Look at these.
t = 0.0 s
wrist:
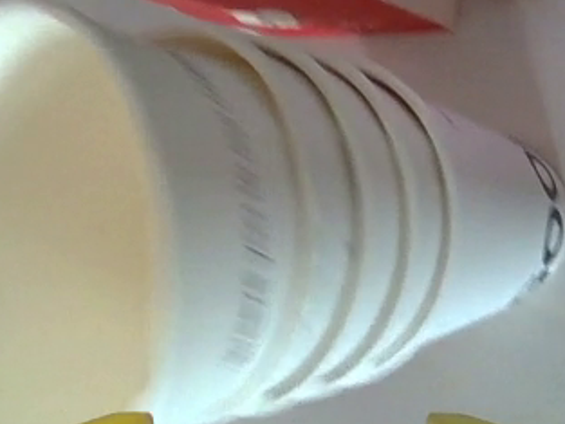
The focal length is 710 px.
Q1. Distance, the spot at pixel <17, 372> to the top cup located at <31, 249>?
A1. 24 mm

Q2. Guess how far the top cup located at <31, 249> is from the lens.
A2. 140 mm

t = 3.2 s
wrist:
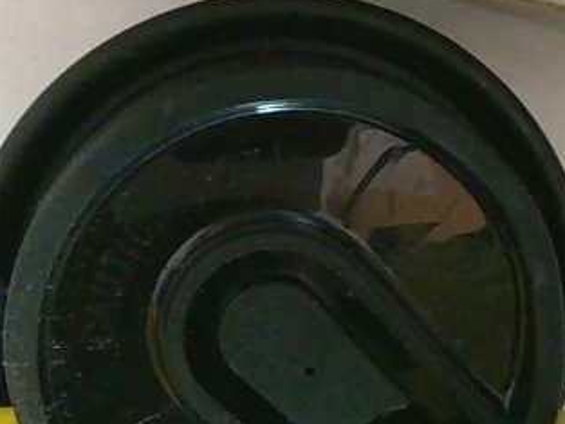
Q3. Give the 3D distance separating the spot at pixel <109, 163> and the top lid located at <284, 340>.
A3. 29 mm

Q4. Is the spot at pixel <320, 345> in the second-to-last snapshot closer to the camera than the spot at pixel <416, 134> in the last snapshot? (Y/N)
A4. N

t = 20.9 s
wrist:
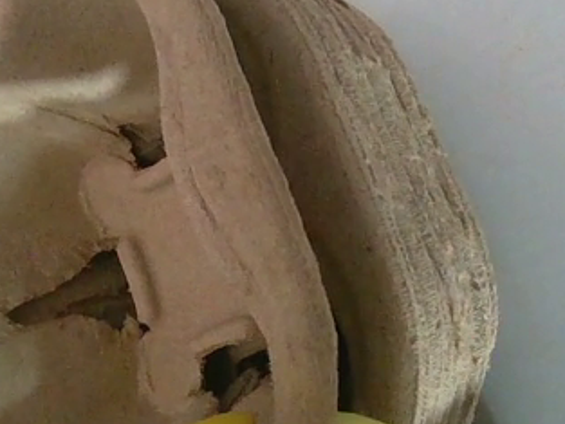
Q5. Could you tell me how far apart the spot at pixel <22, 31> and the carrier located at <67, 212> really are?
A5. 42 mm

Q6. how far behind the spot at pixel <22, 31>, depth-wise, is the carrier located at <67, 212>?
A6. 31 mm

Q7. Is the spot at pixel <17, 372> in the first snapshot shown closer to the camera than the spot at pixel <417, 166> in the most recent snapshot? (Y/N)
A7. N

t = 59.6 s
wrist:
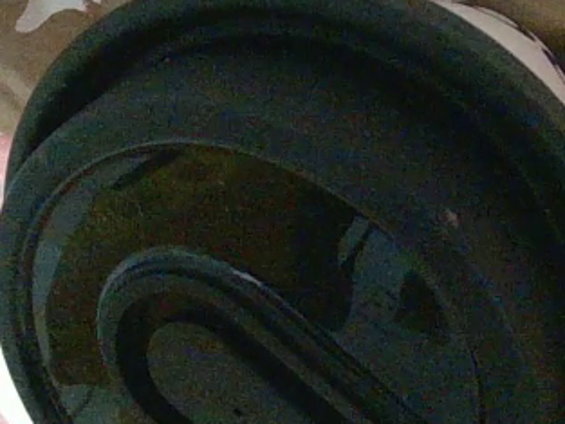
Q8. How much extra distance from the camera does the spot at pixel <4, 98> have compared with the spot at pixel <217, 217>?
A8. 124 mm

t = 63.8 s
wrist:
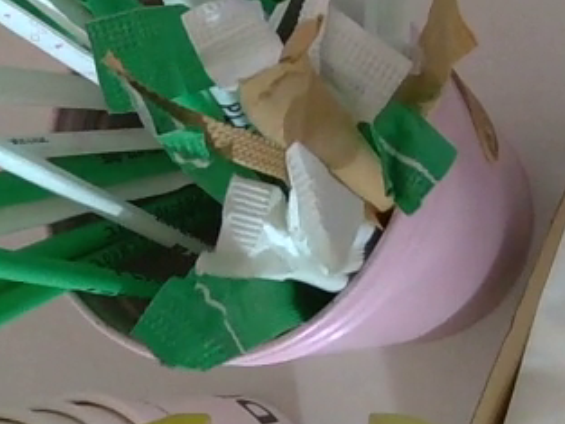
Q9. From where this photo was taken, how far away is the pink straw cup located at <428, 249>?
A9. 172 mm

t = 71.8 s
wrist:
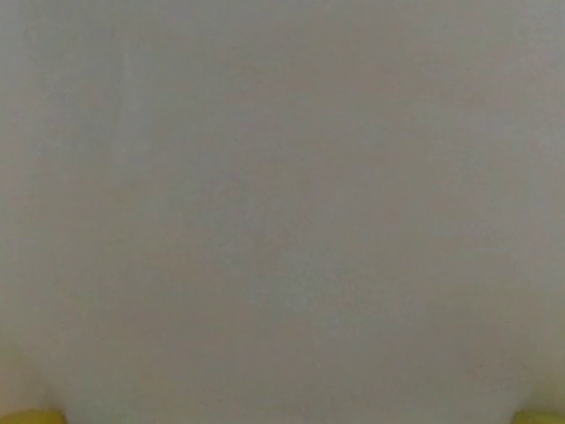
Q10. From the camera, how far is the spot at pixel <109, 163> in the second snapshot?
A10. 80 mm

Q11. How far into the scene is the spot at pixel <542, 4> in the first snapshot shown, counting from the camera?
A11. 261 mm

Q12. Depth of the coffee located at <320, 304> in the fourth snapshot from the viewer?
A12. 87 mm

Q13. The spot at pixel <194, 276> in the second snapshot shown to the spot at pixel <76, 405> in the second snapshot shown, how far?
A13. 24 mm

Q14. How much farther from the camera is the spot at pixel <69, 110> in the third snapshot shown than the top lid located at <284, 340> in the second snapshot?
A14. 48 mm

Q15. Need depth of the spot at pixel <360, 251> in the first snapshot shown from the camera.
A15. 135 mm

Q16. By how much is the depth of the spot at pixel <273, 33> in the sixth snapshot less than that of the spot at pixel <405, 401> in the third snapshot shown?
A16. 21 mm

